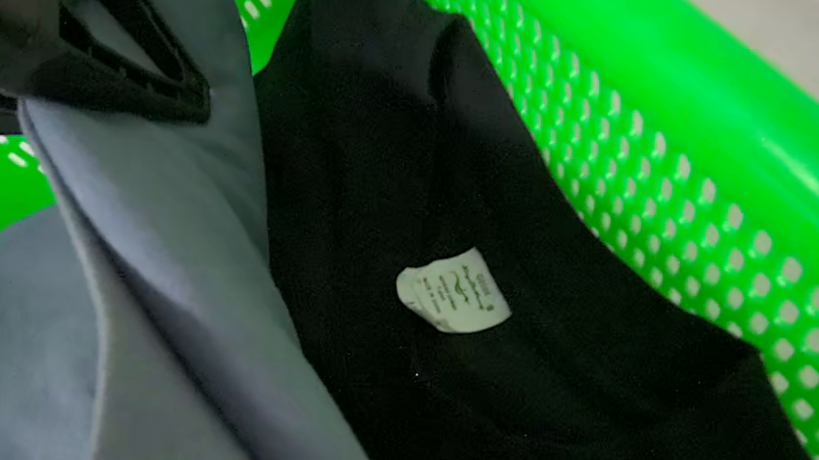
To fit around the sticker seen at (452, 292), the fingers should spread 2.9 centimeters.
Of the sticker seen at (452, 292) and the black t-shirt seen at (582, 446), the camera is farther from the sticker.
